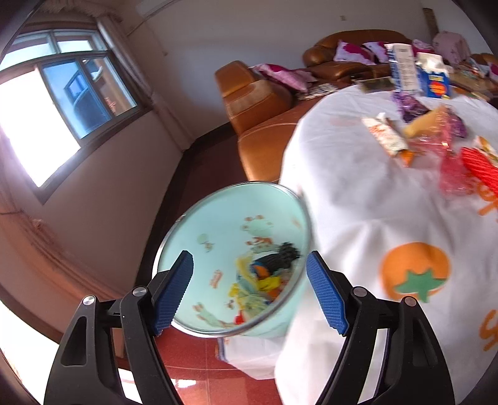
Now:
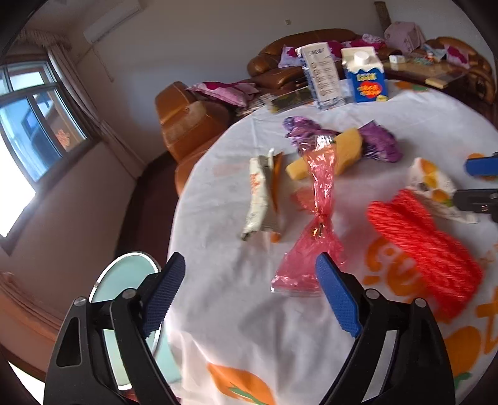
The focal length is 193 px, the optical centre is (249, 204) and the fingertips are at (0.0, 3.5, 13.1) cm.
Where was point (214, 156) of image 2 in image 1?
[324, 113]
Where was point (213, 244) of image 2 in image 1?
[361, 164]
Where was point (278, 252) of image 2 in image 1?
[414, 172]
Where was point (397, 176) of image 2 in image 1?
[466, 145]
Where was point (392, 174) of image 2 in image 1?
[462, 143]
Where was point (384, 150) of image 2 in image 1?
[458, 127]
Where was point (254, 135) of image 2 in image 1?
[355, 104]
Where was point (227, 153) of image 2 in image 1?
[336, 112]
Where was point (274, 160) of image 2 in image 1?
[387, 120]
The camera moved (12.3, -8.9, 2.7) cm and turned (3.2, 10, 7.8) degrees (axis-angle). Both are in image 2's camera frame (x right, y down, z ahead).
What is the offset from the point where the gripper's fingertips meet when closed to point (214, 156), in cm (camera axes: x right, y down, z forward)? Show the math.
Match in image 1: (324, 113)
Lens distortion: too large to triangulate
Estimated depth ≈ 32.6 cm
Right of the camera ≈ -6.1 cm
Down from the camera ≈ -8.4 cm
From the fingertips = (right, down, depth) − fingertips = (-6.1, -8.4, 32.6) − (0.0, 3.5, 13.1) = (-6.1, -11.9, 19.5) cm
Between the fingers? no
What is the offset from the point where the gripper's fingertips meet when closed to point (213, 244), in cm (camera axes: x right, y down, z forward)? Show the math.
Match in image 1: (361, 164)
Lens distortion: too large to triangulate
Estimated depth ≈ 18.4 cm
Right of the camera ≈ -3.6 cm
Down from the camera ≈ 3.9 cm
From the fingertips = (right, down, depth) − fingertips = (-3.6, 3.9, 18.4) − (0.0, 3.5, 13.1) = (-3.6, 0.4, 5.3) cm
Between the fingers? no
